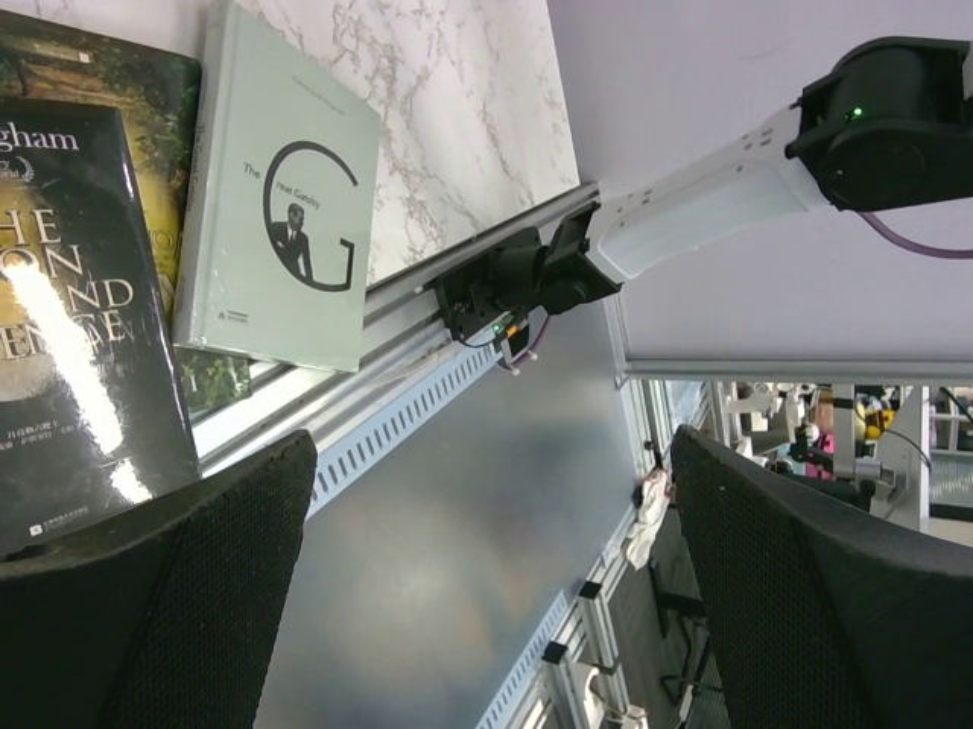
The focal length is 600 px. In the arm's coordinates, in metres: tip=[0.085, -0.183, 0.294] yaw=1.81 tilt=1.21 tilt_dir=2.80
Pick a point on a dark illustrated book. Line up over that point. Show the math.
Dark illustrated book: pixel (96, 439)
Spot straight below the gripper: (73, 411)
Gap right in the picture ≈ 0.011 m
Gap up in the picture ≈ -0.014 m
Picture right, in the arm's axes = (cos(yaw), sin(yaw)) = (cos(1.81), sin(1.81)) = (-0.237, 0.972)
Picture up, in the arm's axes = (-sin(yaw), cos(yaw)) = (-0.972, -0.237)
Move = gap right * picture right + gap up * picture up = 0.011 * (-0.237, 0.972) + (-0.014) * (-0.972, -0.237) = (0.011, 0.014) m
Target = tip + move = (0.085, -0.183) + (0.011, 0.014) = (0.096, -0.169) m
Length of the move = sqrt(0.011^2 + 0.014^2) = 0.018 m
Lined up before the move (within 0.02 m)? 0.018 < 0.02, so yes
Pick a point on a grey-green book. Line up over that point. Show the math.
Grey-green book: pixel (285, 160)
Spot straight below the gripper: (73, 411)
Gap right in the picture ≈ 0.122 m
Gap up in the picture ≈ 0.164 m
Picture right, in the arm's axes = (cos(yaw), sin(yaw)) = (cos(1.81), sin(1.81)) = (-0.237, 0.972)
Picture up, in the arm's axes = (-sin(yaw), cos(yaw)) = (-0.972, -0.237)
Move = gap right * picture right + gap up * picture up = 0.122 * (-0.237, 0.972) + 0.164 * (-0.972, -0.237) = (-0.188, 0.080) m
Target = tip + move = (0.085, -0.183) + (-0.188, 0.080) = (-0.103, -0.103) m
Length of the move = sqrt((-0.188)^2 + 0.080^2) = 0.204 m
Lined up before the move (within 0.02 m)? 0.204 >= 0.02, so no
